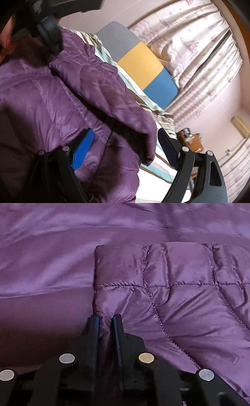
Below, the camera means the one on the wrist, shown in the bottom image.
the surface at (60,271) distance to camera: 13.7 cm
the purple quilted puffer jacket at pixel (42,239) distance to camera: 15.0 cm
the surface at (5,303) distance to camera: 11.9 cm
